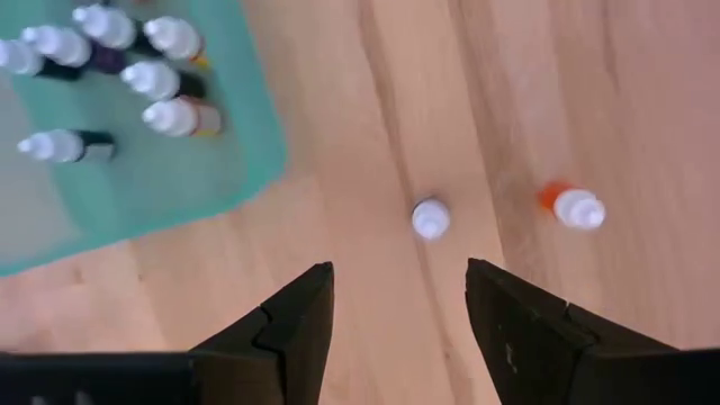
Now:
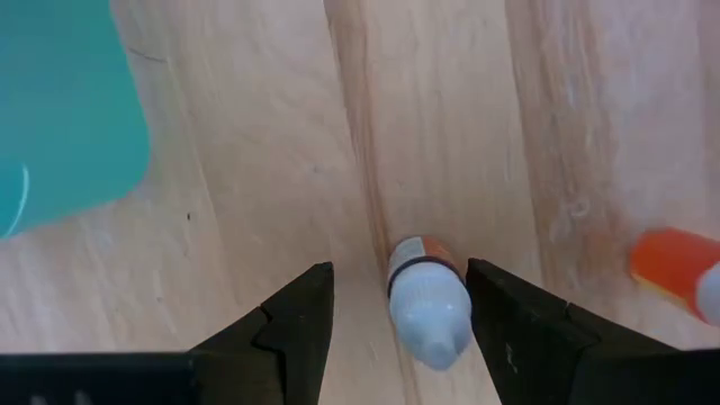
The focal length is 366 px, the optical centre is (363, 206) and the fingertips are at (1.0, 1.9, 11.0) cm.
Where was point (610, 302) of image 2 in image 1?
[532, 225]
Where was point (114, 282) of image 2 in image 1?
[268, 239]
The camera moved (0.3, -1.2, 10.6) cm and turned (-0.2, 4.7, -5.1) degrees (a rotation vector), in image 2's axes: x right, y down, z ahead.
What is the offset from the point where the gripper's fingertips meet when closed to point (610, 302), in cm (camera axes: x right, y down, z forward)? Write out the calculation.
Same point in image 1: (532, 225)
Lens distortion: small
With the camera's turn undone = (532, 225) rotated by (0.2, -4.7, 5.1) degrees = (495, 236)
Parallax in x = 495 - 610 = -115 px
Pixels from centre = 495 - 363 = 132 px
Depth = (focal length * move right - pixels from centre * move ahead) / parallax = (366 * 0.3 - 132 * 10.6) / (-115) = (109.8 - 1399.2) / (-115) = -1289.4 / (-115) = 11.2 cm
Right of the camera ~ 7.7 cm
Down from the camera ~ 3.0 cm
Offset = (right, down, depth) - fingertips = (7.7, 3.0, 11.2) - (1.0, 1.9, 11.0) = (6.7, 1.1, 0.2) cm
Would the fingertips close on that exact spot? no
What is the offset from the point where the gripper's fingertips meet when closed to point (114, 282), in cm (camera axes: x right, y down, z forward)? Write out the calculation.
Same point in image 1: (268, 239)
Lens distortion: small
With the camera's turn undone = (268, 239) rotated by (0.2, -4.7, 5.1) degrees = (233, 228)
Parallax in x = 233 - 114 = 119 px
Pixels from centre = 233 - 363 = -130 px
Depth = (focal length * move right - pixels from centre * move ahead) / parallax = (366 * 0.3 - (-130) * 10.6) / 119 = (109.8 - (-1378)) / 119 = 1487.8 / 119 = 12.5 cm
Right of the camera = (x - centre x) * depth / focal length = (114 - 363) * 12.5 / 366 = -8.5 cm
Down from the camera = (y - centre y) * depth / focal length = (282 - 206) * 12.5 / 366 = 2.6 cm
Offset = (right, down, depth) - fingertips = (-8.5, 2.6, 12.5) - (1.0, 1.9, 11.0) = (-9.5, 0.7, 1.5) cm
Would the fingertips close on that exact spot? no
